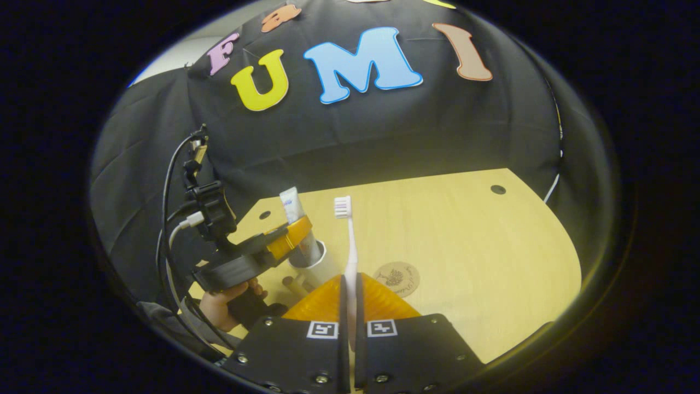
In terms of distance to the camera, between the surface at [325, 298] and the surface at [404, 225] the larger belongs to the surface at [404, 225].
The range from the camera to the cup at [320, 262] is 262 mm.
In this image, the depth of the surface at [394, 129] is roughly 512 mm.
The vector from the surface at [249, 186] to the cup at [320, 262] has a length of 801 mm.
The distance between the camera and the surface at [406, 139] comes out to 522 mm.
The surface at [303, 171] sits 721 mm from the camera.
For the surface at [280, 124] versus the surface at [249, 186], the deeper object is the surface at [249, 186].
